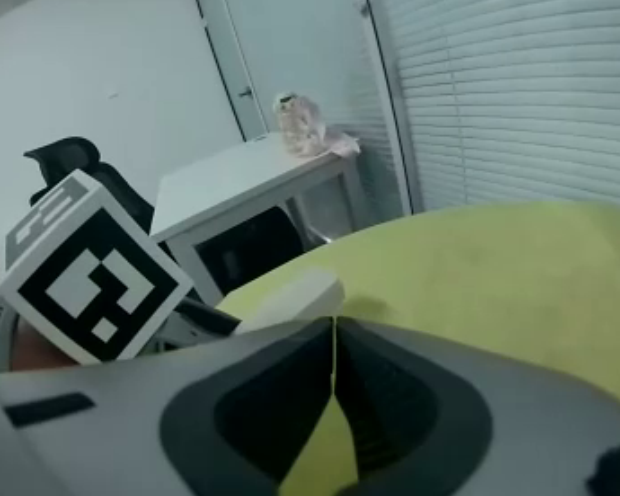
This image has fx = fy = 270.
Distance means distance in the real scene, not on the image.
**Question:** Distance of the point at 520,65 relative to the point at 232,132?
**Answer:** That's roughly 2380mm.

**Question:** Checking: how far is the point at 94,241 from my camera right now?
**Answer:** Looks like 101mm.

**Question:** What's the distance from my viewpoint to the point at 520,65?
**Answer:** The depth is 292mm.

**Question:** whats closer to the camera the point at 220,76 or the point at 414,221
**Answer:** Pretty sure it's the point at 414,221.

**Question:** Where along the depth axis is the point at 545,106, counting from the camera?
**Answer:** 298mm.

